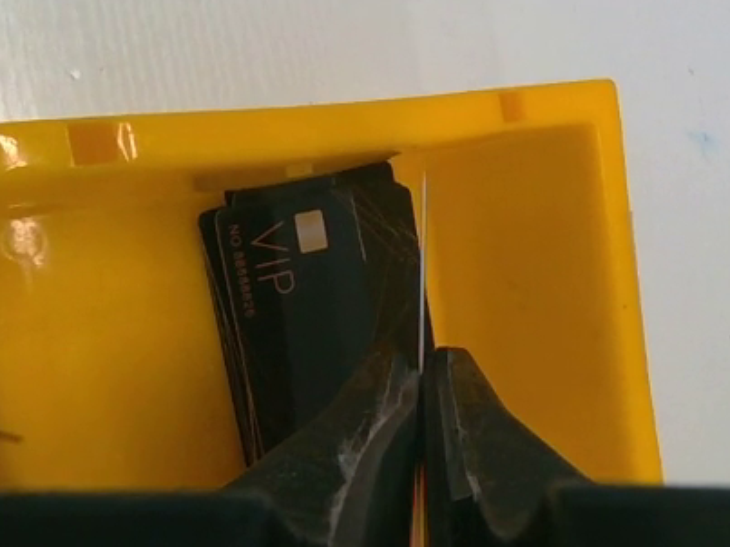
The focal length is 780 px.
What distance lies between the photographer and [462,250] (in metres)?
0.232

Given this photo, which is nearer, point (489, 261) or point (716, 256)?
point (489, 261)

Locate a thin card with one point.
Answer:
[422, 265]

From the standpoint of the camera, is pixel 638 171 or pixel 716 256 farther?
pixel 716 256

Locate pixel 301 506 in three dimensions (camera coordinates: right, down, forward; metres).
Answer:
(-0.006, 0.021, 0.072)

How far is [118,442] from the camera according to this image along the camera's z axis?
8.20 inches

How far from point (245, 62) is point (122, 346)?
0.086m

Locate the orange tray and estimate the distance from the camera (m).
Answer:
[214, 127], 0.142 m

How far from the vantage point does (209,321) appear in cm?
21.9

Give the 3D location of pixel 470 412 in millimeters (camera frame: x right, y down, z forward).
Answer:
(14, 18, 101)

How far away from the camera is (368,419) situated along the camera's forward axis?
0.100 metres

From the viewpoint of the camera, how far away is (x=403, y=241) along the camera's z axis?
0.224 meters

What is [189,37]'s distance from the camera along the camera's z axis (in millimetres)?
216

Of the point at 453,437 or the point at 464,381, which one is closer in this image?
the point at 453,437

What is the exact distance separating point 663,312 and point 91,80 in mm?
232

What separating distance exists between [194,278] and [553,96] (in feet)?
0.348

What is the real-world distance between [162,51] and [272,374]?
91 millimetres

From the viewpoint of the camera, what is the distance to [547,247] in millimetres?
201

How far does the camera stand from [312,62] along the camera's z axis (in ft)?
0.770
